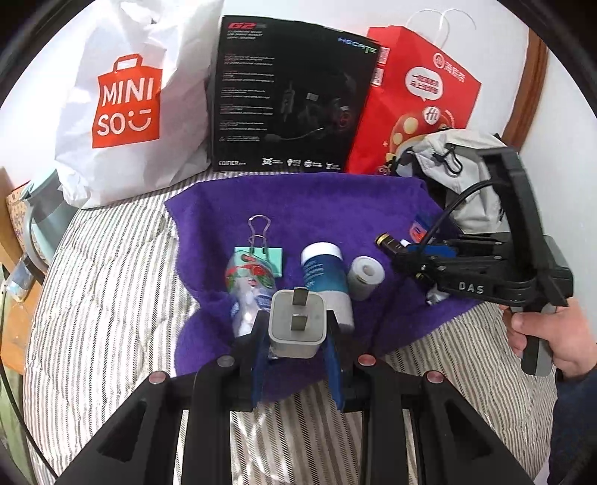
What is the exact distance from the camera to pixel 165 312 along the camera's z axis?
0.169 meters

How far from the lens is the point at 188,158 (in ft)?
0.856

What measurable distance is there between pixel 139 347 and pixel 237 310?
0.097 m

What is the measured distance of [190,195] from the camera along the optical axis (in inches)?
8.34

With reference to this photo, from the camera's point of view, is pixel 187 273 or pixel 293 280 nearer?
pixel 187 273

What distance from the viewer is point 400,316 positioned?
0.197 meters

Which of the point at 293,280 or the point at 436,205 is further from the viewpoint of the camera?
the point at 436,205

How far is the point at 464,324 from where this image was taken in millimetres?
206

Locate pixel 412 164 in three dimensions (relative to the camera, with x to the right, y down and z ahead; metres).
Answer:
(0.200, -0.161, 0.331)

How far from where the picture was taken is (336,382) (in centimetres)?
7.4

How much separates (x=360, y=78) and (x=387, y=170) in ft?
0.523

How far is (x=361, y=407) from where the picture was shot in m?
0.065

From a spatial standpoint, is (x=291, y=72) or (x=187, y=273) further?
(x=291, y=72)

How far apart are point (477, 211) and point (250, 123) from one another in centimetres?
37.7

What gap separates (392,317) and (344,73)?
30.2 cm

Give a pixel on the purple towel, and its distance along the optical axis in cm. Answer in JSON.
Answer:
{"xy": [336, 194], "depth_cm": 29.1}

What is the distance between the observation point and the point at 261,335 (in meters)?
0.095

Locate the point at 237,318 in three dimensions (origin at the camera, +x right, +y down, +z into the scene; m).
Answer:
(-0.038, 0.039, 0.144)
